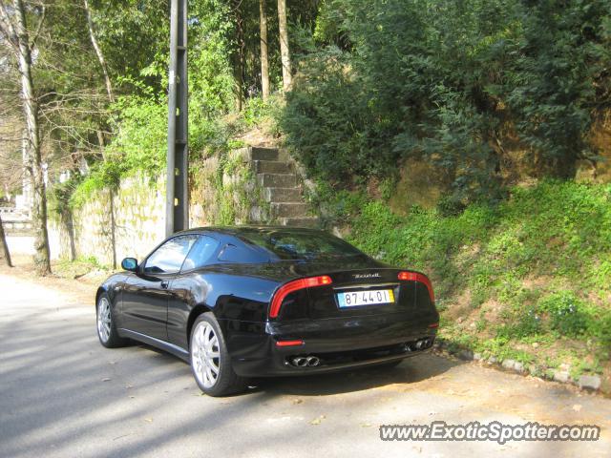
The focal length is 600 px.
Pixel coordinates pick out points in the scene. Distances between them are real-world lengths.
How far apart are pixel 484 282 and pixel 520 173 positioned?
1830 mm

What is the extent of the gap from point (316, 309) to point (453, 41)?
478cm

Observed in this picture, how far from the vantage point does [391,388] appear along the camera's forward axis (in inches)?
202

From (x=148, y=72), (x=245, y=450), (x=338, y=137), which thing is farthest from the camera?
(x=148, y=72)

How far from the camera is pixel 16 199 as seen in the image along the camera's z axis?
252ft

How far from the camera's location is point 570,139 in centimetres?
708

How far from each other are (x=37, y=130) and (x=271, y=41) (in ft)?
27.1

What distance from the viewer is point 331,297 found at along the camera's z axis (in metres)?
4.67

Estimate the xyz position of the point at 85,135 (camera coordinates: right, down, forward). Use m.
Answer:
(-8.62, -3.68, 23.55)

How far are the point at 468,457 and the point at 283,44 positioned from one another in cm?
1351

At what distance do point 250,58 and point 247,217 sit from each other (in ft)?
38.8

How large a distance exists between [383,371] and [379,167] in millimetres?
4826

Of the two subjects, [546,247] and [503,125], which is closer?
[546,247]

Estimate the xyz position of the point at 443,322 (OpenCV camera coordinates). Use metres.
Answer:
(1.55, 1.05, 6.77)

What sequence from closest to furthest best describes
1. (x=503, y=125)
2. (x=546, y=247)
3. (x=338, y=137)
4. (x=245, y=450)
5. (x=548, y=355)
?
(x=245, y=450)
(x=548, y=355)
(x=546, y=247)
(x=503, y=125)
(x=338, y=137)

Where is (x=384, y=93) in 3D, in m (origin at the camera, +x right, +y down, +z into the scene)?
(1.17, -2.03, 8.95)

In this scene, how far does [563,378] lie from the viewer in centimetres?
512

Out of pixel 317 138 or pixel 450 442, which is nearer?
pixel 450 442

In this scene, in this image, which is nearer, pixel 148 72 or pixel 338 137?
pixel 338 137

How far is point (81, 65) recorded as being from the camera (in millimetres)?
22719

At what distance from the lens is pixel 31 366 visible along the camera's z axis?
6.28m

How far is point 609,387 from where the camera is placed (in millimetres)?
4809

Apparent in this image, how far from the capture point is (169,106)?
33.8 feet
